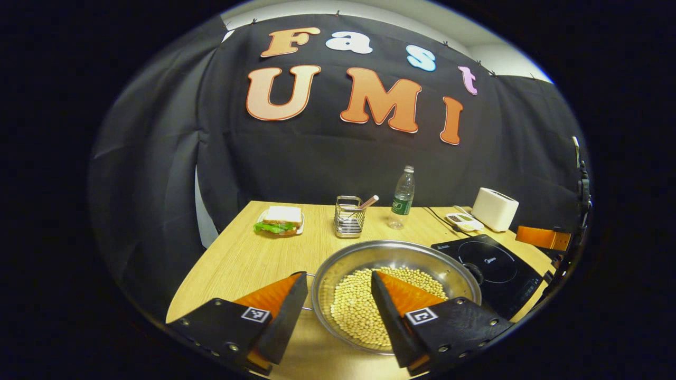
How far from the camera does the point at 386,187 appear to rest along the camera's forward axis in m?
0.814

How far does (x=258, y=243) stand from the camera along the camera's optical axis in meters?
0.389

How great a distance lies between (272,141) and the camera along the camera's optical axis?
26.50 inches

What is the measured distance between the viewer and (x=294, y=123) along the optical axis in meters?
0.650

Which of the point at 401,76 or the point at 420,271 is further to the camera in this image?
the point at 401,76

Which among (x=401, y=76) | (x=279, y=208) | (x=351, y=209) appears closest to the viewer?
(x=351, y=209)

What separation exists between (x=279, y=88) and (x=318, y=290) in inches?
31.59

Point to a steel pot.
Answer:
(394,255)

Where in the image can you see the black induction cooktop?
(491, 269)

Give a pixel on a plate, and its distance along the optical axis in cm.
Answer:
[301, 227], 48.0 cm

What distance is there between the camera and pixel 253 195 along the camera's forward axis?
2.514ft

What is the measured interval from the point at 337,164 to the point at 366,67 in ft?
1.877

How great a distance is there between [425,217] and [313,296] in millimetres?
634

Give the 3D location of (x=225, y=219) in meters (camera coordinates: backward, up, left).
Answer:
(-0.732, -0.157, 0.585)

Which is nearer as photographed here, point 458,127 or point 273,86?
point 273,86

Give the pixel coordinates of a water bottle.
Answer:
(403,197)

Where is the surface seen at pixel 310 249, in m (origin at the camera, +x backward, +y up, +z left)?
(-0.400, -0.162, 0.070)

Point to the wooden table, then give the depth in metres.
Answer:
(242, 264), 0.300 metres

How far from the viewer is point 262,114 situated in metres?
0.609

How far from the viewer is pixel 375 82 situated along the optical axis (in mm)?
603

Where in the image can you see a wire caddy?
(349,217)

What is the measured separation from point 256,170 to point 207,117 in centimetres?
40.6

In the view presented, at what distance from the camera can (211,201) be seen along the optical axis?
65.5 centimetres
